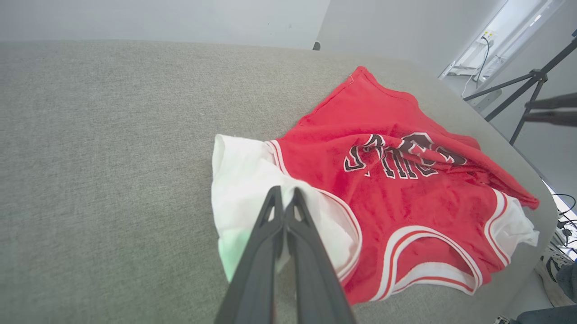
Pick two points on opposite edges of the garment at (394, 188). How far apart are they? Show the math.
Physical span ~ 25.9 cm
Opposite edges: (324, 100), (475, 291)
Apparent span = sqrt((475 - 324)**2 + (291 - 100)**2) = 243 px
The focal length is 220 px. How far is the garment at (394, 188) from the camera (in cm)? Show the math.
Distance from the camera = focal length * physical span / apparent span = 220 * 25.9 / 243 = 23.4 cm
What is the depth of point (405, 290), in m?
0.188
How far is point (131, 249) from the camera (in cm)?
13.9
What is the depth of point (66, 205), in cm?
14.2
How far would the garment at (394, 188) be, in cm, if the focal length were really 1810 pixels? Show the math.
Distance from the camera = focal length * physical span / apparent span = 1810 * 25.9 / 243 = 192.9 cm
